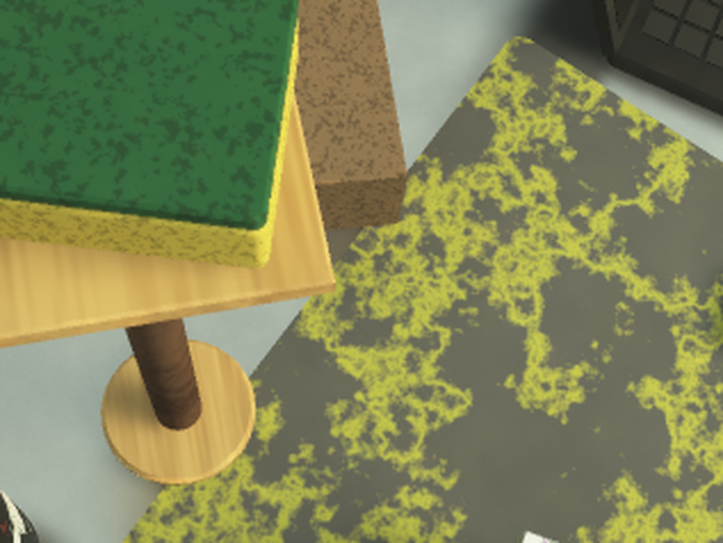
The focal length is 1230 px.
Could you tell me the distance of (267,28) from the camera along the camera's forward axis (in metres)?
0.285

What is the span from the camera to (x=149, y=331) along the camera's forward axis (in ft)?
1.462

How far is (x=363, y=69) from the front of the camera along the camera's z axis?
1.950 ft

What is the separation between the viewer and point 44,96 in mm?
275

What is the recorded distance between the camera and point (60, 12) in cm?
28.3

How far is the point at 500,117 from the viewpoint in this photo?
2.139 feet
